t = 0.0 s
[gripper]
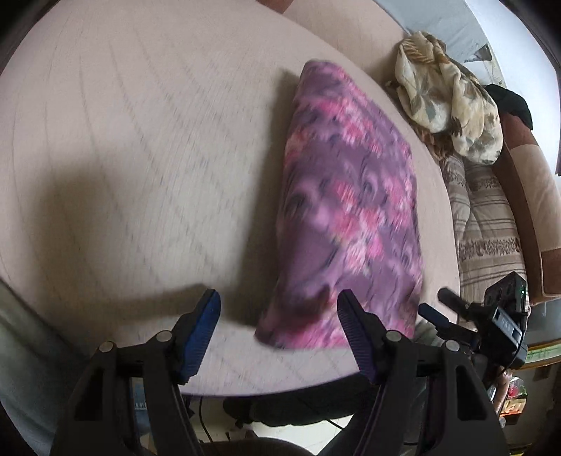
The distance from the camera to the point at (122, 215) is 0.103 m.
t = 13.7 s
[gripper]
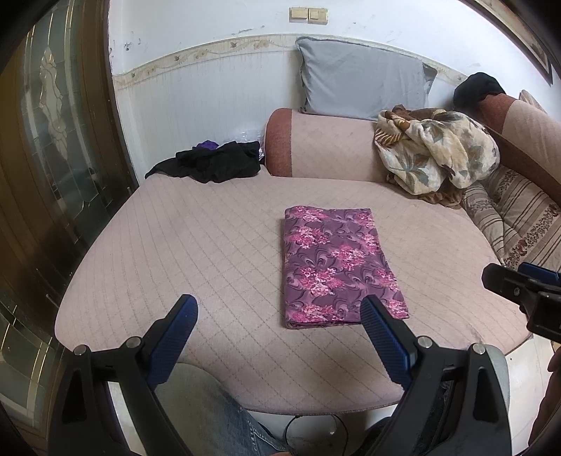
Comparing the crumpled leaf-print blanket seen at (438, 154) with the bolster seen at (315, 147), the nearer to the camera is the crumpled leaf-print blanket.
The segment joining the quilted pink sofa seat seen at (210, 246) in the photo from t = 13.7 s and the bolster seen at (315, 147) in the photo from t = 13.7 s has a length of 0.526 m.
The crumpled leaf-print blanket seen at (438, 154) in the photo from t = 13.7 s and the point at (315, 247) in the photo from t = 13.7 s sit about 0.564 m from each other.
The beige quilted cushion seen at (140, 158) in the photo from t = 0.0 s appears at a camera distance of 0.113 m.
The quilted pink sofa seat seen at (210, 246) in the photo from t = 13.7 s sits 0.502 m from the camera.
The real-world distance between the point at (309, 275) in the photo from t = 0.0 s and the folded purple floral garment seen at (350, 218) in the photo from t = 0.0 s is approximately 0.052 m.
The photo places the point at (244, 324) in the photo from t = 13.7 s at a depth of 0.352 m.
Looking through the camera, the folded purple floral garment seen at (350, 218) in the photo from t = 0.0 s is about 0.142 m away.
